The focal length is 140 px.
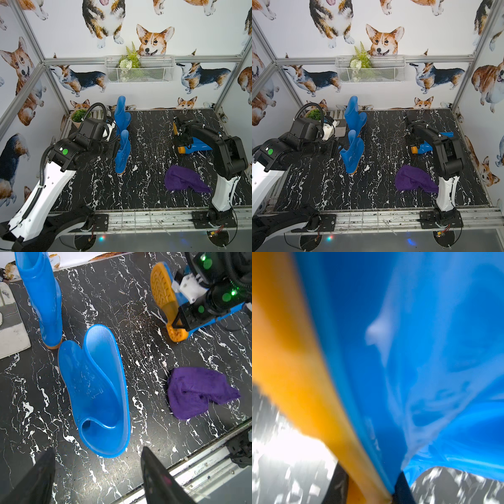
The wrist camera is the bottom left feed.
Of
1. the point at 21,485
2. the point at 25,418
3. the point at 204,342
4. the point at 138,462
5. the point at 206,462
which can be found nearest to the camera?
the point at 21,485

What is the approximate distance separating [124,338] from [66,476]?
41.2 cm

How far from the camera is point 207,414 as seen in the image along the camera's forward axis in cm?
50.0

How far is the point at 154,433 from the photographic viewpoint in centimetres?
43.6

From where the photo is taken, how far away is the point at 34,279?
0.570ft

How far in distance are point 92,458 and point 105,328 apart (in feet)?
1.11

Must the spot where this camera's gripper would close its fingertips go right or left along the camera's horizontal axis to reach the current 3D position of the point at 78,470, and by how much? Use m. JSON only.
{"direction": "left", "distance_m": 0.105}

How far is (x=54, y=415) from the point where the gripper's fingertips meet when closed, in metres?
0.33

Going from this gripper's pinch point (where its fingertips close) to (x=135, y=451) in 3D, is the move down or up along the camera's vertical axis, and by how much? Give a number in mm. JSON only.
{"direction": "down", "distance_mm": 142}

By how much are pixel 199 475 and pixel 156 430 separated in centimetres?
15.8

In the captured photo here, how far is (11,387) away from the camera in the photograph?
1.135 ft

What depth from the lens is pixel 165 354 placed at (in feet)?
1.68

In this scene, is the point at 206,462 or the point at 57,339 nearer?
the point at 57,339

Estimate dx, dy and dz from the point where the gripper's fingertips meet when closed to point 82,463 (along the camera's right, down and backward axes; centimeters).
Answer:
(-9.7, 16.1, -26.5)

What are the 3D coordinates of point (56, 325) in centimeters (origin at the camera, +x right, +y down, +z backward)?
(-16.9, -12.1, -31.4)

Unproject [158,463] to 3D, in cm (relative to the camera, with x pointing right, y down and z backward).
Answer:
(1.7, 4.6, -8.7)

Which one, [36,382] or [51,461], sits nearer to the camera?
[51,461]

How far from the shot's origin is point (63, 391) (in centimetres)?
38.4

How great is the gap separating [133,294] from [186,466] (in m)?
0.55

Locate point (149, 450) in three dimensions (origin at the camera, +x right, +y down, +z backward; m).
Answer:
(0.014, 0.044, -0.098)

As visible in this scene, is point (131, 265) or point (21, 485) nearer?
point (21, 485)

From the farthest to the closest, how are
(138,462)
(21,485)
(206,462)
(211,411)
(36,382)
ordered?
(211,411) → (206,462) → (138,462) → (36,382) → (21,485)

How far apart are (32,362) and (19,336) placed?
8.9 centimetres

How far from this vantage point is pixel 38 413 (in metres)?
0.35

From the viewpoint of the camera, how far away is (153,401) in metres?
0.46

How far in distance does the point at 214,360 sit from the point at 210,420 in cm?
19.9

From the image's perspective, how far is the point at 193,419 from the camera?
48.2 cm
